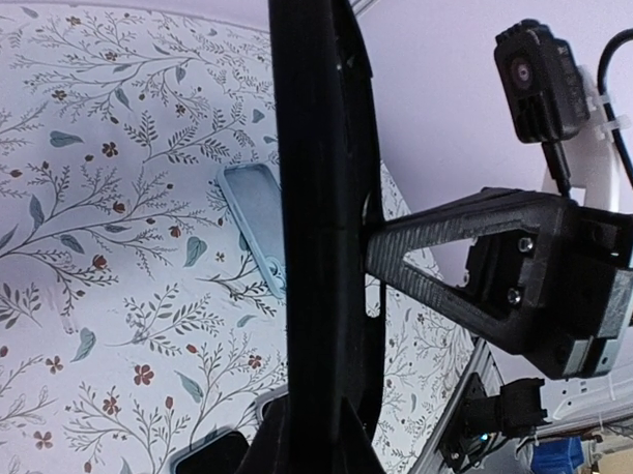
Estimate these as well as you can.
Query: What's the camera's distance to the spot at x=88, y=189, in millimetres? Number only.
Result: 254
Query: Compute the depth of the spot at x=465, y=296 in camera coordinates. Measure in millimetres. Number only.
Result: 138
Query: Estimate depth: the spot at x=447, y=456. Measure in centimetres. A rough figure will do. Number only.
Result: 42
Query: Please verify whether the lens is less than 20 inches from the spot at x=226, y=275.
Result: Yes
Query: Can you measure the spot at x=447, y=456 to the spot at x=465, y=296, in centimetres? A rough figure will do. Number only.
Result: 43
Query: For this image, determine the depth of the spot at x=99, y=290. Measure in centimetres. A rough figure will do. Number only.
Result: 23
